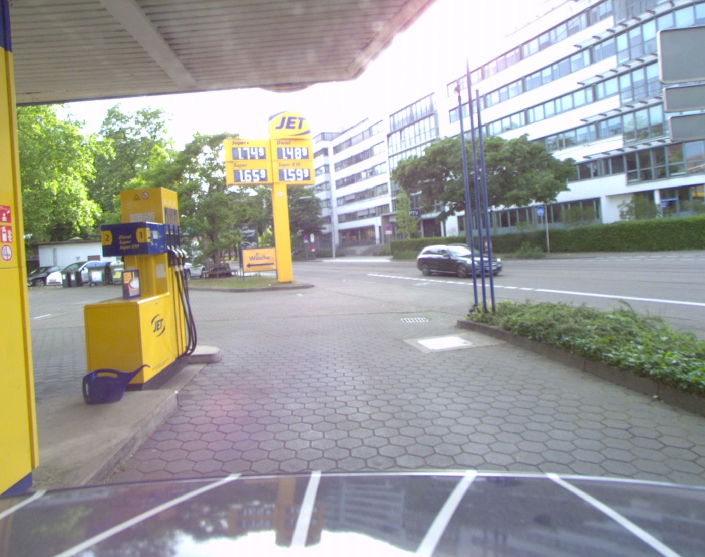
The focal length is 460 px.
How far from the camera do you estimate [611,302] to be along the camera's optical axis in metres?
12.3

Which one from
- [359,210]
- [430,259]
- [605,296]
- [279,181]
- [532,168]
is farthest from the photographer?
[359,210]

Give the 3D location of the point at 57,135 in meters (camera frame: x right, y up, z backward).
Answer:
(-25.98, 12.47, -37.56)

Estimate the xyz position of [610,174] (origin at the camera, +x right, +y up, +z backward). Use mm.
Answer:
(20674, 8547, -38309)

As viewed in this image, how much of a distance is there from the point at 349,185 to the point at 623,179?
47.2 meters

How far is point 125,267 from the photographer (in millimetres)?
4812

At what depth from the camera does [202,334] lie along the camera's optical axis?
9.84m

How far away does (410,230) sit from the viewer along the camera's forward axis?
173ft

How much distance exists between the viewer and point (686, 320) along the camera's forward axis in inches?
380

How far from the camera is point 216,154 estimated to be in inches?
1102

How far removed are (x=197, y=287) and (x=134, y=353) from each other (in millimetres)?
17768

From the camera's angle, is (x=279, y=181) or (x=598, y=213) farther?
(x=598, y=213)

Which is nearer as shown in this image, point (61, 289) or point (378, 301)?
point (378, 301)

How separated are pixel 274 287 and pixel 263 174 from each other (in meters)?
5.13

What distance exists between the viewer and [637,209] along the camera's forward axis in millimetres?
33446

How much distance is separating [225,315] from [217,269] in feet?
53.5

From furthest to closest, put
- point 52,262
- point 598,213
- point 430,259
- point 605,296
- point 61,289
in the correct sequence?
1. point 598,213
2. point 52,262
3. point 61,289
4. point 430,259
5. point 605,296

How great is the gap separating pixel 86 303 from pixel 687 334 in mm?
19015

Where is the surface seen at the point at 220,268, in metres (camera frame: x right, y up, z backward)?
(-8.26, 0.61, -27.99)

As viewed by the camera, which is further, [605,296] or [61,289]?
[61,289]

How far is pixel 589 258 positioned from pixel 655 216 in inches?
370

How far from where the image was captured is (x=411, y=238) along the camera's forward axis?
163 ft

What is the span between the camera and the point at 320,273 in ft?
101
